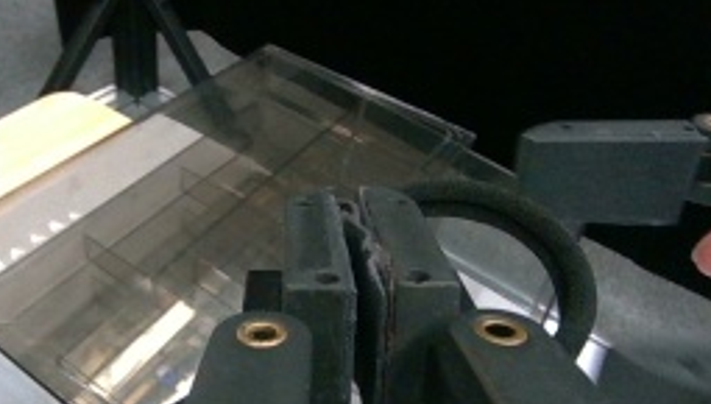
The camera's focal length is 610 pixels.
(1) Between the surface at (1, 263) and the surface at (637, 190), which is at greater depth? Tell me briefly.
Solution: The surface at (1, 263) is farther.
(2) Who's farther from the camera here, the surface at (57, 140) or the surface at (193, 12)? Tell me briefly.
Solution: Farther: the surface at (193, 12)
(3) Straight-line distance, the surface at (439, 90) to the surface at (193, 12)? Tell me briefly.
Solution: Somewhere around 27.4 inches.
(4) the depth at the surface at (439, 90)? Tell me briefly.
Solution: I'd estimate 46.3 inches.
